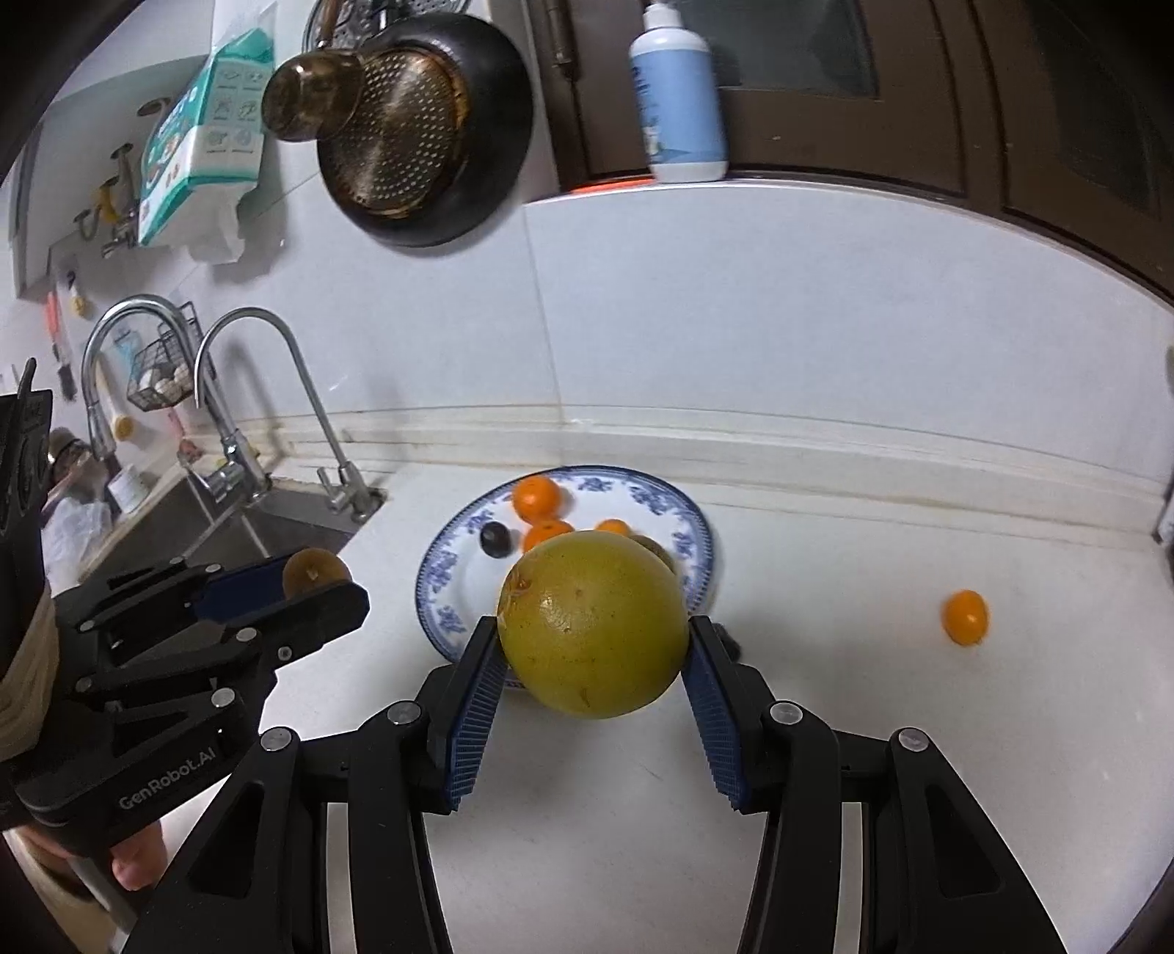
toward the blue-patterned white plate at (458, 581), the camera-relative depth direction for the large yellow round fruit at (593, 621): farther
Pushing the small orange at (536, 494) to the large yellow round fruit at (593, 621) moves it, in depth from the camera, closer
